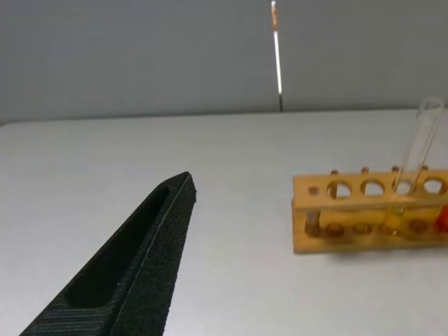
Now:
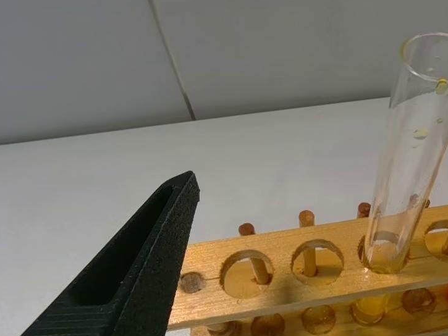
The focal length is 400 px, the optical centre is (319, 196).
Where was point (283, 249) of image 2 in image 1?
[355, 181]
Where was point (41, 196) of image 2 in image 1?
[190, 151]
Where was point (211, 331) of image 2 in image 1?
[306, 228]
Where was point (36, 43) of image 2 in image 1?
[203, 58]
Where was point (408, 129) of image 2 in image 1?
[420, 129]
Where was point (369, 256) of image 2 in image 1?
[397, 188]
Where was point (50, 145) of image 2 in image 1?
[191, 120]
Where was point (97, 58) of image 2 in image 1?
[235, 69]
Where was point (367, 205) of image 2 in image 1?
[396, 167]
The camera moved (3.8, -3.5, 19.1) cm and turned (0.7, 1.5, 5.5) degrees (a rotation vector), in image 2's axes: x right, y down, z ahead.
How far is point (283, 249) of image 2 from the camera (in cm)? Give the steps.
In image 1: (355, 181)
Lens distortion: small
Without the rotation = (355, 181) rotated by (-0.7, -1.5, -5.5) degrees = (343, 183)
Disparity in y = 183 − 249 = -66 px
Pixels from centre = 183 − 196 = -13 px
Depth = (focal length × move down − pixels from centre × move ahead) ÷ disparity = (400 × (-3.5) − (-13) × 19.1) ÷ (-66) = (-1400 − (-248.3)) ÷ (-66) = -1151.7 ÷ (-66) = 17.4 cm
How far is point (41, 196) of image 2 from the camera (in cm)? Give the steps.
In image 1: (190, 151)
Lens distortion: small
Without the rotation = (190, 151) rotated by (-0.7, -1.5, -5.5) degrees = (175, 169)
Disparity in x = 175 − 41 = 134 px
Pixels from centre = 175 − 319 = -144 px
Depth = (focal length × move right − pixels from centre × move ahead) ÷ disparity = (400 × 3.8 − (-144) × 19.1) ÷ 134 = (1520 − (-2750.4)) ÷ 134 = 4270.4 ÷ 134 = 31.9 cm
